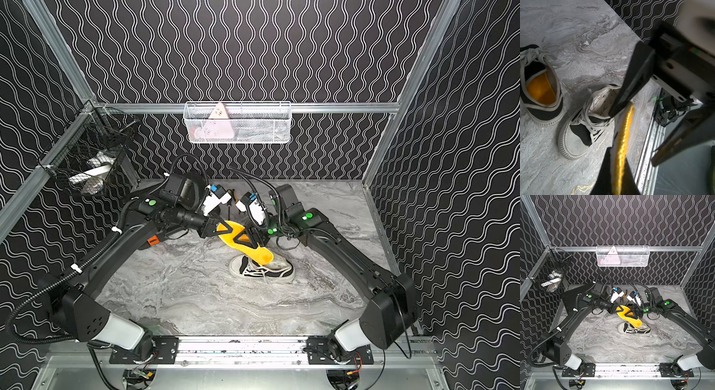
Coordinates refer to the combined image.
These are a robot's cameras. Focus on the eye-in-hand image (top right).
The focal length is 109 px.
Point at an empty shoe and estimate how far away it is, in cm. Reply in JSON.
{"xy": [588, 121], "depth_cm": 26.2}
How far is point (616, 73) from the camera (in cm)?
45.3
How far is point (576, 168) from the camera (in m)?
0.291
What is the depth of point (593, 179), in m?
0.303
